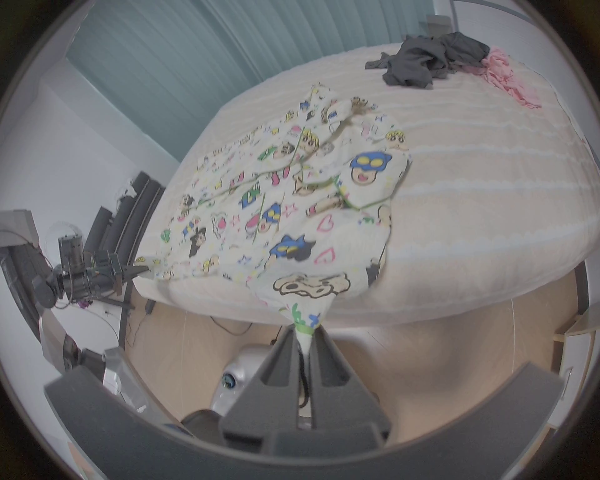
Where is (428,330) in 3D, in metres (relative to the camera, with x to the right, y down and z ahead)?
(0.398, 0.279, 0.377)

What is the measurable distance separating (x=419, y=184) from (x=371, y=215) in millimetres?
85

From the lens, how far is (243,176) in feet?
1.056

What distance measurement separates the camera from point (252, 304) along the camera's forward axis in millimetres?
228

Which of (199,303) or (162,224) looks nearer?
(199,303)

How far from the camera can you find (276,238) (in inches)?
8.44

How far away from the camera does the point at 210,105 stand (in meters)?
1.266

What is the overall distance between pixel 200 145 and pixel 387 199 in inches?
36.43

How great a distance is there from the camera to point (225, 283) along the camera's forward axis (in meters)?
0.241

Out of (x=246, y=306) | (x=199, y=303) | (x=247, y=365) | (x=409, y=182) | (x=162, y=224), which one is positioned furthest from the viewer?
(x=162, y=224)

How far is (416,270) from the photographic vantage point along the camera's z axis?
144 millimetres

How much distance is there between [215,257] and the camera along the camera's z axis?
264mm

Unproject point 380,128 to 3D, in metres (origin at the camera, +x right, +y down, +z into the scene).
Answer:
(0.138, -0.190, 0.224)

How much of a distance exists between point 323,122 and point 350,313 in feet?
1.048

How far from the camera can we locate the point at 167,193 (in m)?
0.611

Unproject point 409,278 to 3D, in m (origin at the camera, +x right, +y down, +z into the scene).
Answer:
(0.113, 0.040, 0.146)

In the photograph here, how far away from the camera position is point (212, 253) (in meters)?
0.271

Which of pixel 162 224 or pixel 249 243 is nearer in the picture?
pixel 249 243

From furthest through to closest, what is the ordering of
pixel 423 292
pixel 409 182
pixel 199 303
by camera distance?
1. pixel 199 303
2. pixel 409 182
3. pixel 423 292

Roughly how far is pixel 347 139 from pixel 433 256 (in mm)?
222

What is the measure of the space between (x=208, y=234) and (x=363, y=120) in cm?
36.7

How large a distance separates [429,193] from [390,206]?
0.178 feet

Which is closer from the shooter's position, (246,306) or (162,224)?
(246,306)
